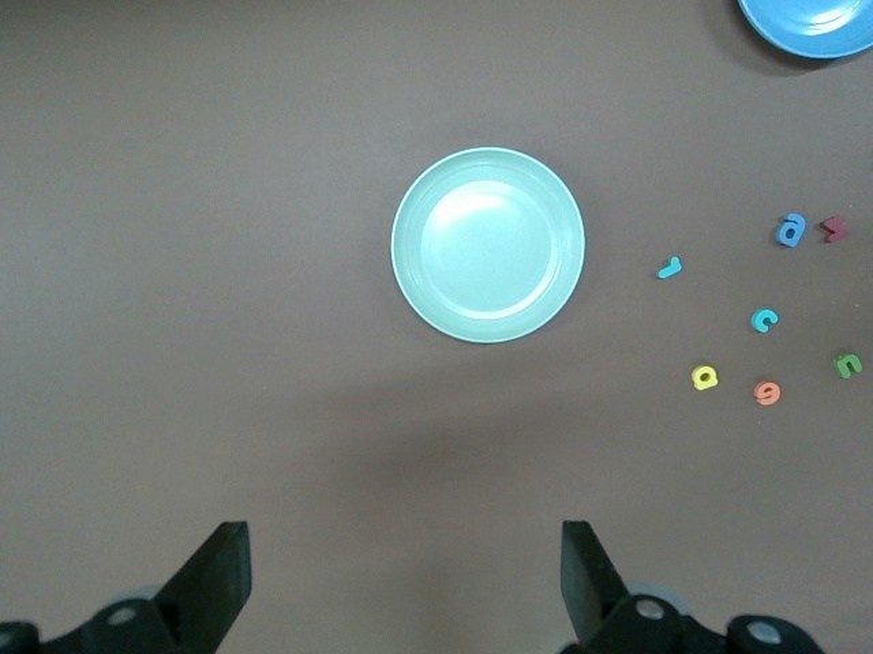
**Along the approach direction, how far must the gripper still advance to reach the green plate at (489, 244)?**
Looks like 40.3 cm.

**Does reaching the green plate at (489, 244) mean moving the hand left or right?**
Right, judging by the image.

**how far is the green plate at (489, 244) off the gripper line vertically in the hand cam**
About 12.0 cm up.

